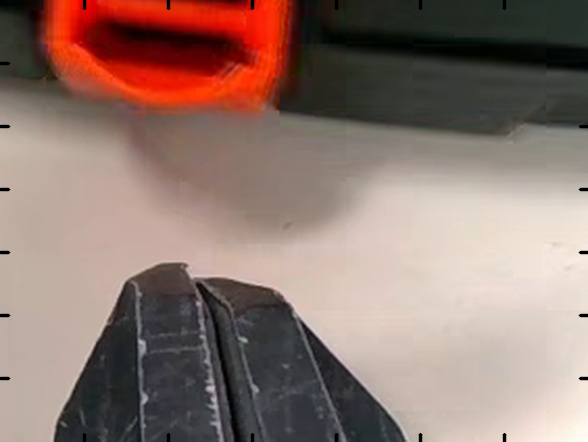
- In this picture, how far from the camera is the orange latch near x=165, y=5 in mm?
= 103
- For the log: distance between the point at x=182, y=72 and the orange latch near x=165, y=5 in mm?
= 9
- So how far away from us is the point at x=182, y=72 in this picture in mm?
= 108
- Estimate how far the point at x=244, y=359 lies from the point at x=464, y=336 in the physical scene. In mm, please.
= 67
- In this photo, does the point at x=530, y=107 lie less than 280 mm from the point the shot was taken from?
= yes
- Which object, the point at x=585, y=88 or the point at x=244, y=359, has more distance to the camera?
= point at x=585, y=88
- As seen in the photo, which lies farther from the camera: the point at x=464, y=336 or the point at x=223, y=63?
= point at x=464, y=336
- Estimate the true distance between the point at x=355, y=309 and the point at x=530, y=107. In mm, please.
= 38
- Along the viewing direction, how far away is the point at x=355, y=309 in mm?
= 130
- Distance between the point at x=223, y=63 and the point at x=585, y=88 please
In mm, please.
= 49
